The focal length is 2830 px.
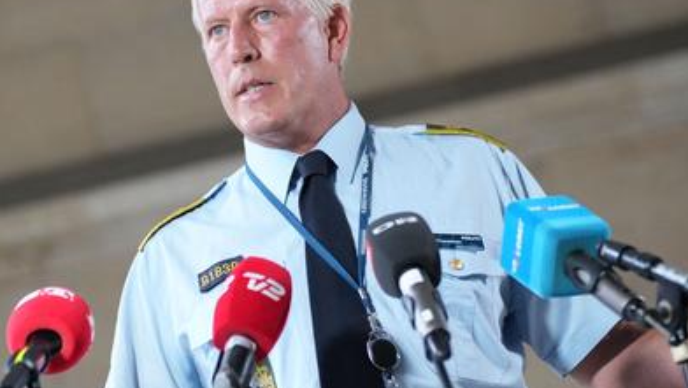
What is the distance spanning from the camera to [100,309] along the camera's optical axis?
8.03m

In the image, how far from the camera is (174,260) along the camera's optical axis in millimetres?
4488

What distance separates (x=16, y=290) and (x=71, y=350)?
463 centimetres

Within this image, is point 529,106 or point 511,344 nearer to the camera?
point 511,344

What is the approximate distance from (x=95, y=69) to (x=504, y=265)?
476 centimetres

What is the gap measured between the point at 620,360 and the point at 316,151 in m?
0.59

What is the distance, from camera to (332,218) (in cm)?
432

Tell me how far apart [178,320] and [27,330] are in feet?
3.09

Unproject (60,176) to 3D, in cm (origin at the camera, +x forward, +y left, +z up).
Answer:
(824, 83, 5)

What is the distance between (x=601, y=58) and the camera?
8.08 m

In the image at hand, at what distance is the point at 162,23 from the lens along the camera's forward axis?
8.37 meters

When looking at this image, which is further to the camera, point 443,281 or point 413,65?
point 413,65

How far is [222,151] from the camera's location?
8.12 metres

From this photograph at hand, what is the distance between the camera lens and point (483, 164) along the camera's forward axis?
4.52 meters

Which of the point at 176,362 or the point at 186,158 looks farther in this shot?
the point at 186,158

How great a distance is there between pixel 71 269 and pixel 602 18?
1.69 meters

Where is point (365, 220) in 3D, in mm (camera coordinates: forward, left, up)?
(4332, -34, -40)

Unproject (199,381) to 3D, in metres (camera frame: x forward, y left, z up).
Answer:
(4.38, 0.22, -0.29)

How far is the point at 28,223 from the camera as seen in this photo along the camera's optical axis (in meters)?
8.12

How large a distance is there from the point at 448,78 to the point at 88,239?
44.5 inches

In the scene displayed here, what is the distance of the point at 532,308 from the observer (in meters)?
4.41
